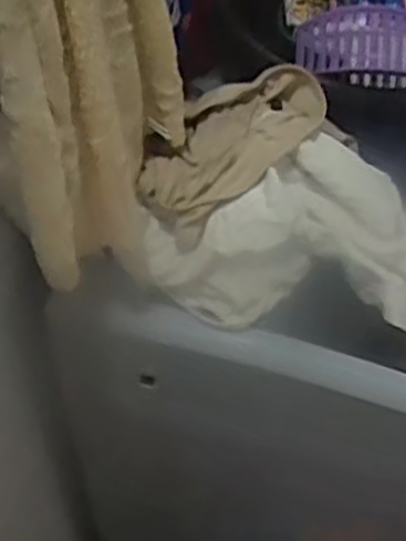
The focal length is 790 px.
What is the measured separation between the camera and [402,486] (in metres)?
0.78

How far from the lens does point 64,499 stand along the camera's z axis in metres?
1.11

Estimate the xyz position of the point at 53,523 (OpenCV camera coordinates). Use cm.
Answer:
(-21.6, 36.4, 112.0)

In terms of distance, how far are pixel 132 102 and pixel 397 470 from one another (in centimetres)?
42.8

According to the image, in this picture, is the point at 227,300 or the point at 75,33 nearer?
the point at 75,33

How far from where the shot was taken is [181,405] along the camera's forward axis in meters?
0.79

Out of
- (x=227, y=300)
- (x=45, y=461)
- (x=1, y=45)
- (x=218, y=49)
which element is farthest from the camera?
(x=45, y=461)

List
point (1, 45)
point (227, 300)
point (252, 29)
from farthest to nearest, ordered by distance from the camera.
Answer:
point (252, 29) > point (227, 300) > point (1, 45)

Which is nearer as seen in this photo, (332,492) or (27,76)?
(27,76)

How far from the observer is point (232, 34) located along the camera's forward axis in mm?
834

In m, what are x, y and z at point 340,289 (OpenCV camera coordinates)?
(0.122, 0.017, 0.704)

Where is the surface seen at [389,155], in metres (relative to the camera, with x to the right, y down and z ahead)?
(0.200, -0.122, 0.860)

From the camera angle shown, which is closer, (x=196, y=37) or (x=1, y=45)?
(x=1, y=45)

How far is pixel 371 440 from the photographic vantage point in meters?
0.74

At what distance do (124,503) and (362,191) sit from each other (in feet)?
2.16

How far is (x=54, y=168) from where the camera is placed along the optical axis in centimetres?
55.1

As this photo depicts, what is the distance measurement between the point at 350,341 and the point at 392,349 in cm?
3.9

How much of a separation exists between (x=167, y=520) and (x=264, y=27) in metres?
0.73

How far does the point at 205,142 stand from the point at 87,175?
162 millimetres

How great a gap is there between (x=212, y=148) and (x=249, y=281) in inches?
4.87

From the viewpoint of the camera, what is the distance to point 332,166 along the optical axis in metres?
0.70

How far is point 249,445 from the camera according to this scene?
0.81 m

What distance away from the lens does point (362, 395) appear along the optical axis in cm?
70.6
